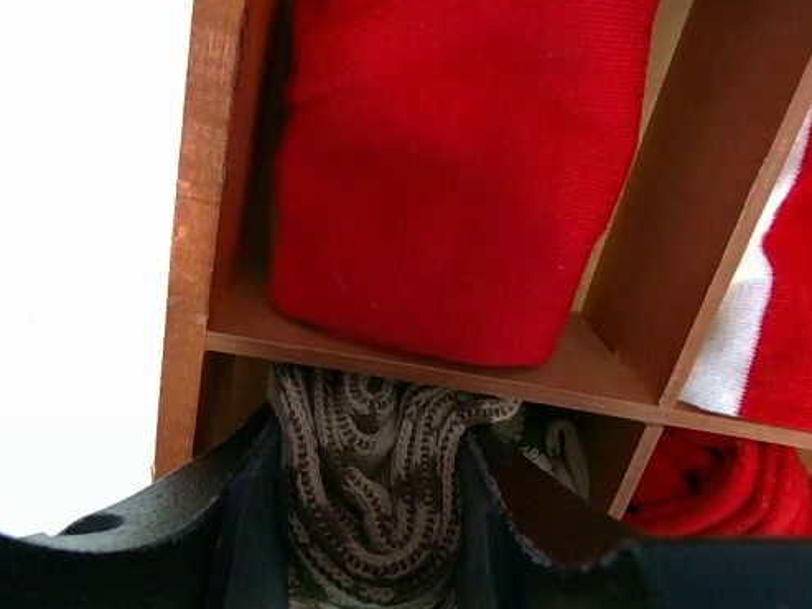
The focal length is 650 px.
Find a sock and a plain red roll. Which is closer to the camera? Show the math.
Sock: at (463, 92), depth: about 10.1 cm
Plain red roll: at (709, 484), depth: about 12.8 cm
Depths: 10.1 < 12.8
Closer: sock
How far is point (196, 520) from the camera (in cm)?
7.4
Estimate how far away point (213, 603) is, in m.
0.07
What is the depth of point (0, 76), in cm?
13.5
